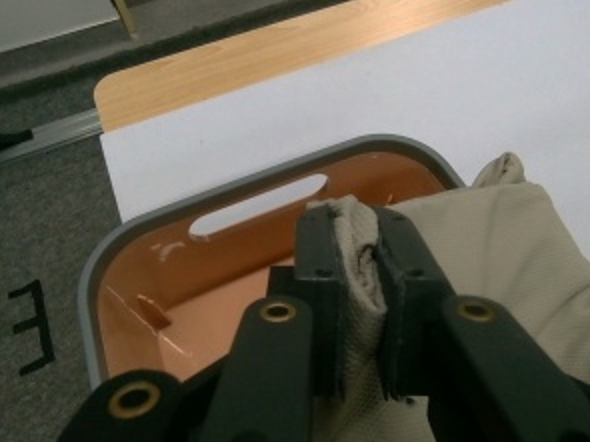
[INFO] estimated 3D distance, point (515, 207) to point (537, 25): 34.4 cm
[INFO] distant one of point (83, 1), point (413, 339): point (83, 1)
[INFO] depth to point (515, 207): 16.4 cm
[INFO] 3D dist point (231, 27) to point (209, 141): 115.9 cm
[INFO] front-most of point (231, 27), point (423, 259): point (423, 259)
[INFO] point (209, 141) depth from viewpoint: 35.1 cm
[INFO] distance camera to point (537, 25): 41.1 cm
